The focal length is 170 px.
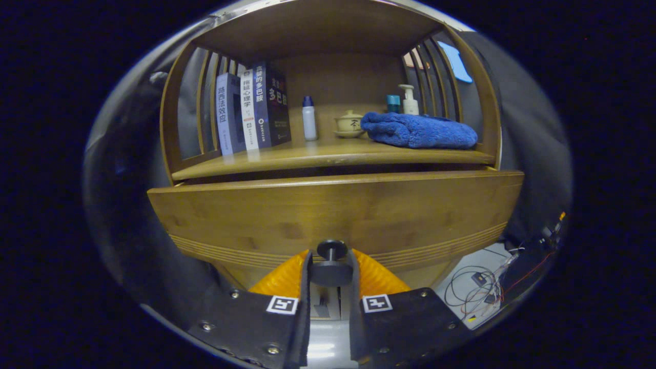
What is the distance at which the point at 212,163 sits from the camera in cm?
24.2

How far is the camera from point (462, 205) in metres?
0.13

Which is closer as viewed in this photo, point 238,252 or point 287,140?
point 238,252

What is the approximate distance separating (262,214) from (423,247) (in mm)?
157

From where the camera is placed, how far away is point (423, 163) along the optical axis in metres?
0.18

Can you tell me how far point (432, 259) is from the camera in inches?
5.70

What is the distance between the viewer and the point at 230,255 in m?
0.15

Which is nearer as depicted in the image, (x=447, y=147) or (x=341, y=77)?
(x=447, y=147)

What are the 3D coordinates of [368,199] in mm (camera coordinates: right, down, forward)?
(28, 7, 124)

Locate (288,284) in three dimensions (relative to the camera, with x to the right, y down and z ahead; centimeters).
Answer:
(-2.6, 6.6, 8.5)

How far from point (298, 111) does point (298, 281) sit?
0.52m

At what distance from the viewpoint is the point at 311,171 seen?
0.19 meters

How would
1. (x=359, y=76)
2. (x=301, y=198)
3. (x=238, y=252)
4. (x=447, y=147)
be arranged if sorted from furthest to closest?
(x=359, y=76)
(x=447, y=147)
(x=238, y=252)
(x=301, y=198)

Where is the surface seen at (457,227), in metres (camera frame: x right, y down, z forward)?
(0.133, 0.043, 0.136)

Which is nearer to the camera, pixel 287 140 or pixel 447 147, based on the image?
pixel 447 147

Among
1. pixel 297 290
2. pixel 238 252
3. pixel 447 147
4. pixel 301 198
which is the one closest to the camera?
pixel 297 290

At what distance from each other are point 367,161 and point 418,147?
0.09 metres

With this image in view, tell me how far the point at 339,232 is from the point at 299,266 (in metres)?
0.05

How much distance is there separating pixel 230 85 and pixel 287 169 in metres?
0.34

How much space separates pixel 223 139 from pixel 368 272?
41.5 cm

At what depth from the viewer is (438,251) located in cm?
14.3

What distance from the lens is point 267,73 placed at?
283 mm

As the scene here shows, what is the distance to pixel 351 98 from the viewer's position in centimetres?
44.3
